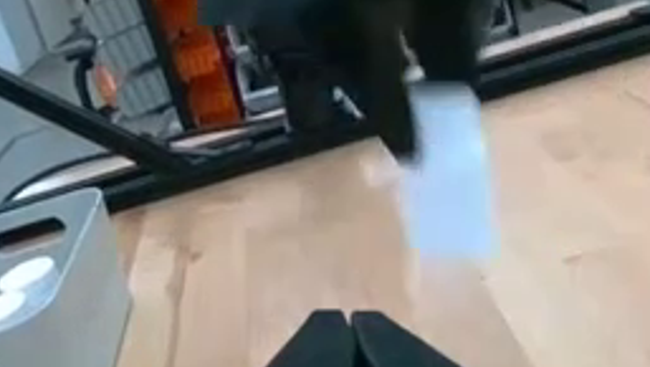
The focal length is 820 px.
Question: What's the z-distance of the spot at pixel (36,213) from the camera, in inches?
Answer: about 22.0 inches

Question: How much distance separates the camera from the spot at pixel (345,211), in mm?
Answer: about 634 millimeters

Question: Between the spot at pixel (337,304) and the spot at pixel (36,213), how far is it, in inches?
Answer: about 8.7 inches

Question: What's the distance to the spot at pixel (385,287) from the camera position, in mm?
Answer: about 510 millimeters

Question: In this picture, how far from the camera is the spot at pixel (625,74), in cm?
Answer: about 75.0 centimeters

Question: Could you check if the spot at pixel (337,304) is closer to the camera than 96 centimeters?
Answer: yes

